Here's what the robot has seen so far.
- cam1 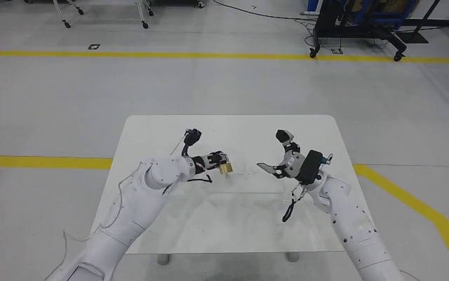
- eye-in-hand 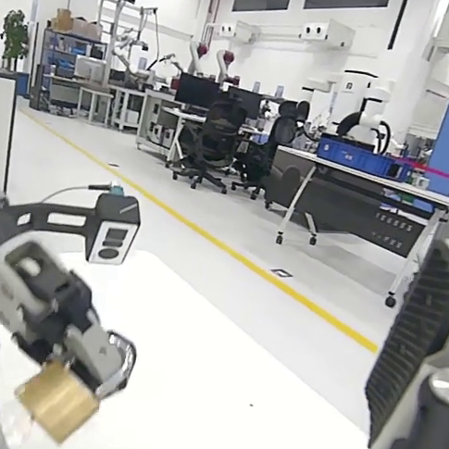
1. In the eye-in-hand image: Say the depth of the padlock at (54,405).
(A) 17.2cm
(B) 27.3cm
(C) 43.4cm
B
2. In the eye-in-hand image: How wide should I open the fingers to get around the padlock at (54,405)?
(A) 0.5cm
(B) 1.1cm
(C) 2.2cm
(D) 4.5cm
D
